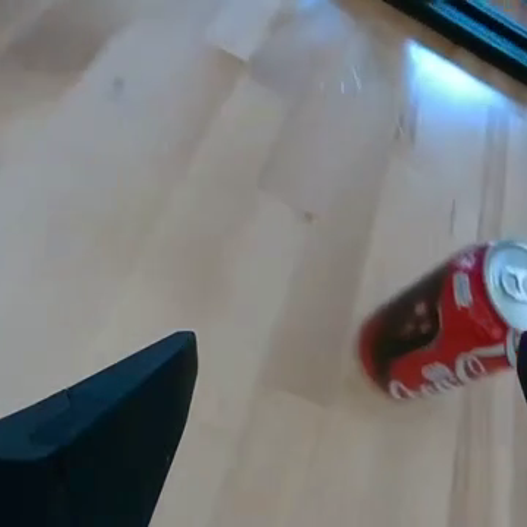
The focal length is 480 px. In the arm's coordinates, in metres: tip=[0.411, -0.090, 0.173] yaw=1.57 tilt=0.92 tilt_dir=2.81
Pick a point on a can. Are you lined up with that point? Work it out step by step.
Can: at (439, 337)
Where the gripper would land if lowered straight down: (198, 453)
Gap right in the image ~ 0.100 m
Gap up in the image ~ 0.049 m
Image right, in the arm's axes = (cos(yaw), sin(yaw)) = (cos(1.57), sin(1.57)) = (0.001, 1.000)
Image up, in the arm's axes = (-sin(yaw), cos(yaw)) = (-1.000, 0.001)
Move = gap right * image right + gap up * image up = 0.100 * (0.001, 1.000) + 0.049 * (-1.000, 0.001) = (-0.049, 0.100) m
Goal = tip + move = (0.411, -0.090) + (-0.049, 0.100) = (0.362, 0.010) m
Distance to move = sqrt((-0.049)**2 + 0.100**2) = 0.111 m
Lined up (within 0.02 m)? 0.111 >= 0.02, so no
